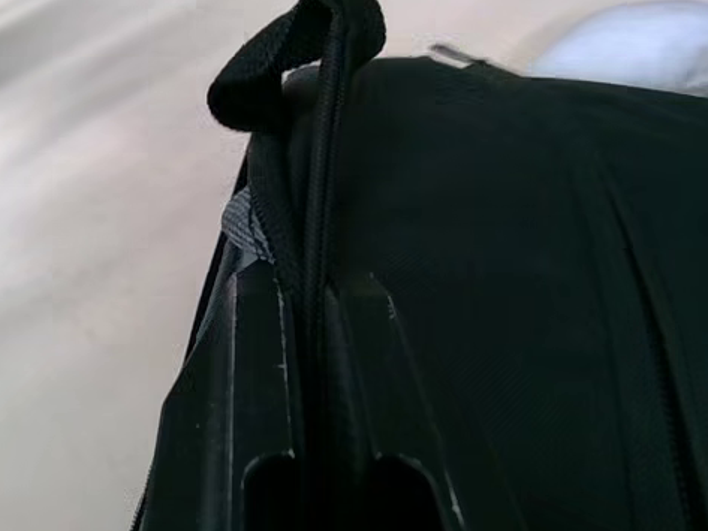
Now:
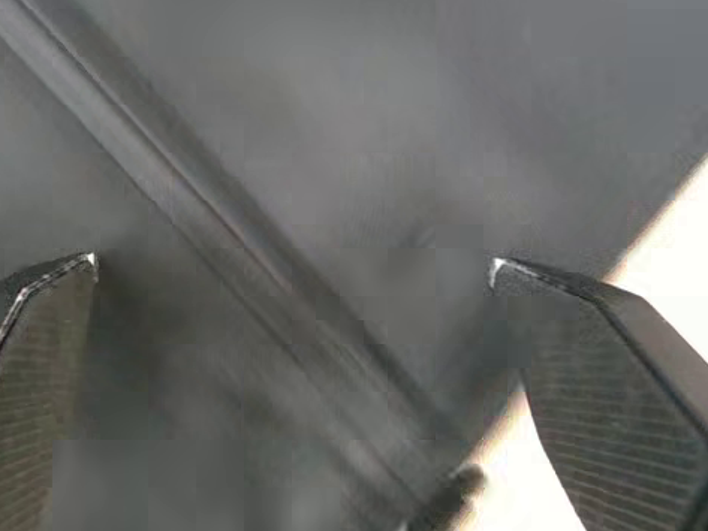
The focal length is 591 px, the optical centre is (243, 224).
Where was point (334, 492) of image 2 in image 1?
out of view
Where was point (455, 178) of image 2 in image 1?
out of view
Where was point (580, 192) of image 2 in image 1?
out of view
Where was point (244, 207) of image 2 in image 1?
out of view
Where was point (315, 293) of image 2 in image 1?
out of view
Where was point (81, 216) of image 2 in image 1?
out of view
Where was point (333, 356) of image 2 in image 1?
out of view
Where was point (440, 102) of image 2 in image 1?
out of view
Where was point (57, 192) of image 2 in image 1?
out of view
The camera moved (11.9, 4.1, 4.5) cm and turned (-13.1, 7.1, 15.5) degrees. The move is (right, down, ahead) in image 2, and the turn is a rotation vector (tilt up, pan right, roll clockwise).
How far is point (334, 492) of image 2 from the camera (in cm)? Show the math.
Same point in image 1: out of view, so can't triangulate
Depth by eye ≈ 10.7 cm
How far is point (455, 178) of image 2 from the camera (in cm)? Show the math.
Same point in image 1: out of view, so can't triangulate
Depth by eye ≈ 10.6 cm
